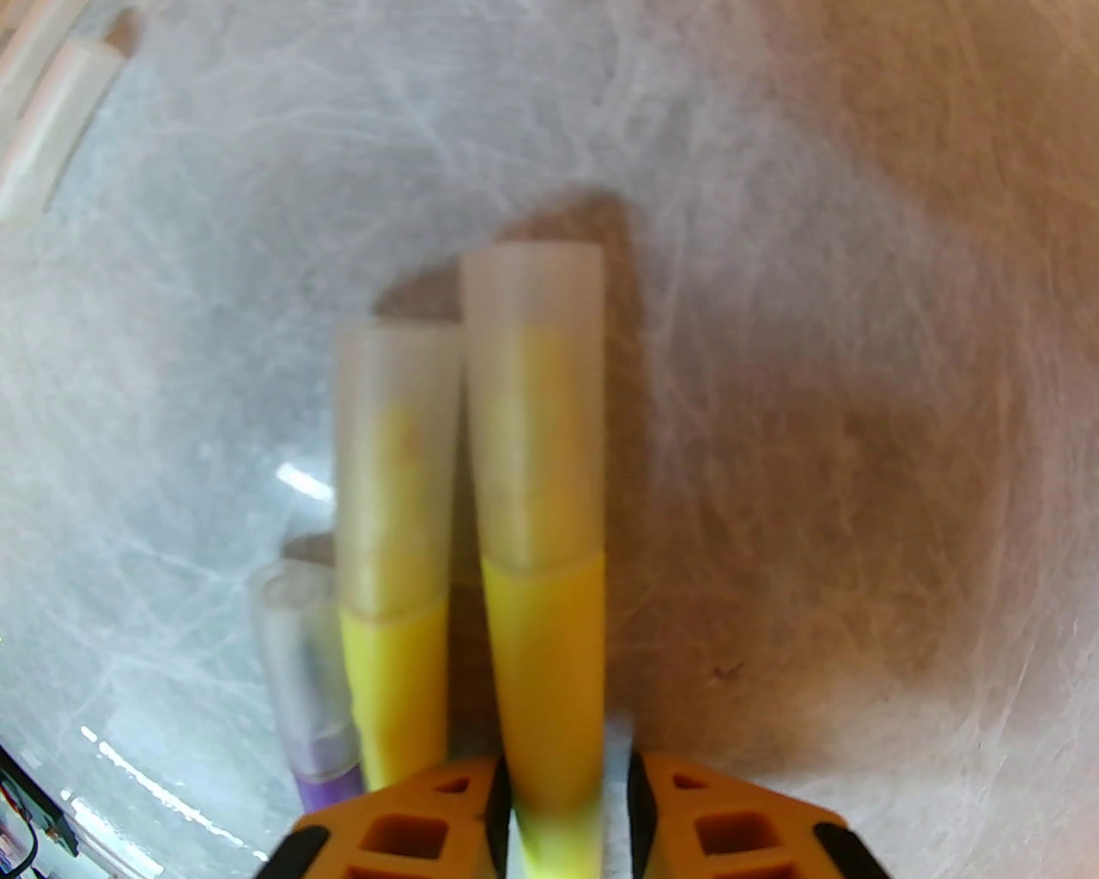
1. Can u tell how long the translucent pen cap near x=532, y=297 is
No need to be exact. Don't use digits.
four centimetres
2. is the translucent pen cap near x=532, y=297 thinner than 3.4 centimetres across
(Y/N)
Y
